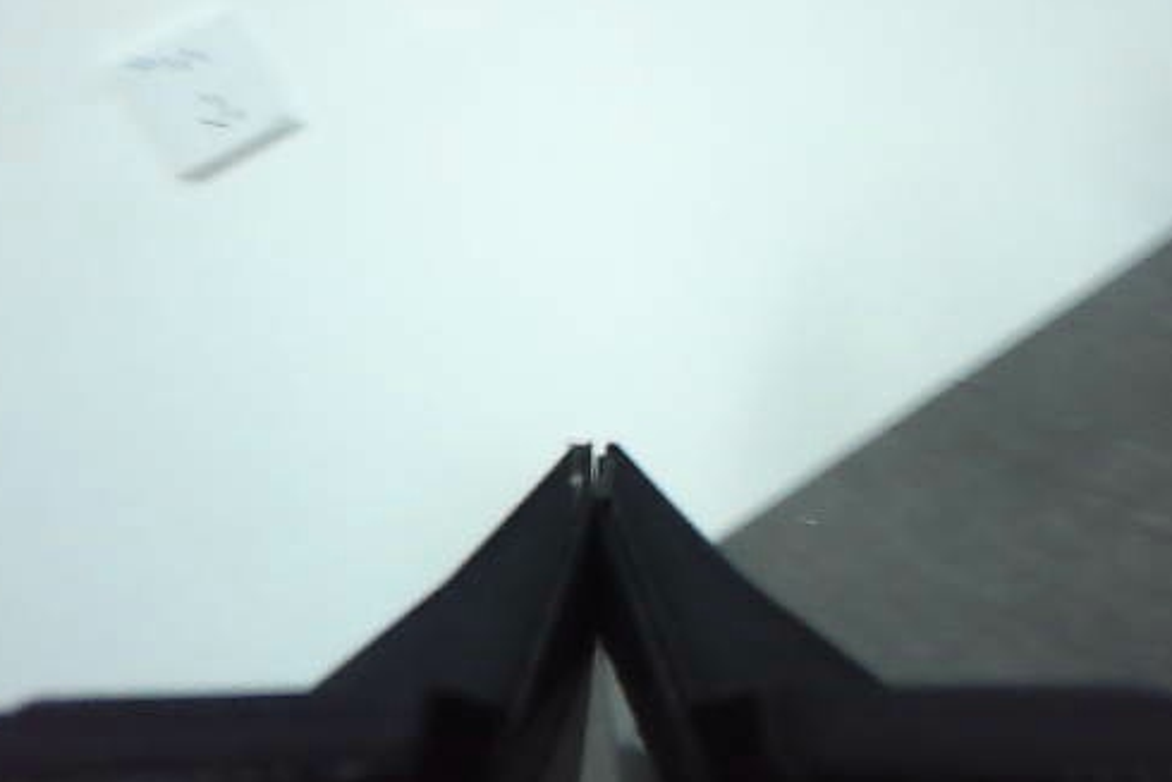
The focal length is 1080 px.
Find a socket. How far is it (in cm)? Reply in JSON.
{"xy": [202, 96], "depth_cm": 73.4}
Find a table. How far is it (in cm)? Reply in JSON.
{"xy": [1103, 498], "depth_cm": 75.4}
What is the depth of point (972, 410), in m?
0.907
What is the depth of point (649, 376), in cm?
89.0
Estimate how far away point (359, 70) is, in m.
0.763
